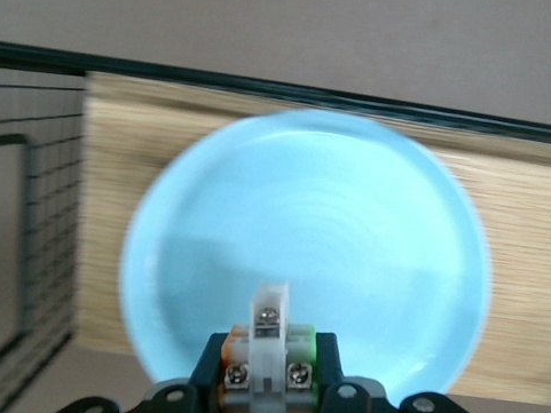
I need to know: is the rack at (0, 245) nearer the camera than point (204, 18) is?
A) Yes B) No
B) No
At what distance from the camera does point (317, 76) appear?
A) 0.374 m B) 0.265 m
A) 0.374 m
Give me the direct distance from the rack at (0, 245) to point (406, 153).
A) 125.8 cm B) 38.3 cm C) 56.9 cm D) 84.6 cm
B) 38.3 cm
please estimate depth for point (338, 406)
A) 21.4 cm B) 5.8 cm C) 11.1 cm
C) 11.1 cm
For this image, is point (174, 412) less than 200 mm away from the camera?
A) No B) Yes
B) Yes
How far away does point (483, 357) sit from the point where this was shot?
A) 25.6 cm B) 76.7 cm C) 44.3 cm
A) 25.6 cm
